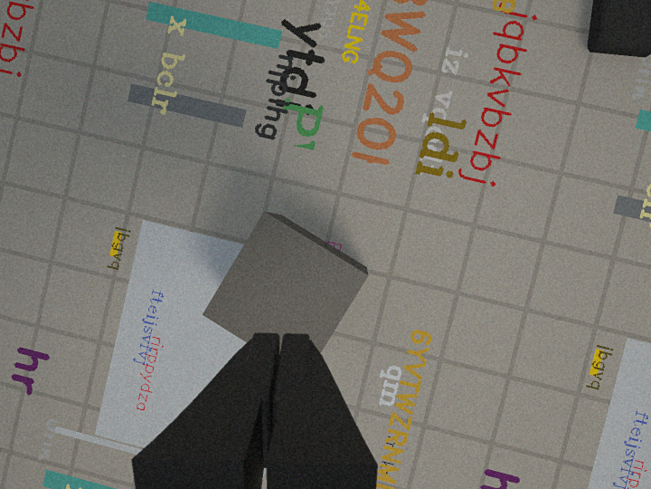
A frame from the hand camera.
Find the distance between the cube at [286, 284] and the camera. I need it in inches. Estimated at 8.0 inches.
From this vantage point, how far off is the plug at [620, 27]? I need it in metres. 0.224 metres or so.
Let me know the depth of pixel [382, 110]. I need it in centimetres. Pixel [382, 110] sits about 24.5 centimetres away.
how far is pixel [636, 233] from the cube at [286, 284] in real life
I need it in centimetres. Around 15.9 centimetres, point to point.
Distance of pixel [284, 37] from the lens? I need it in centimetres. 24.7 centimetres from the camera.
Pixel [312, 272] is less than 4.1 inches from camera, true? No
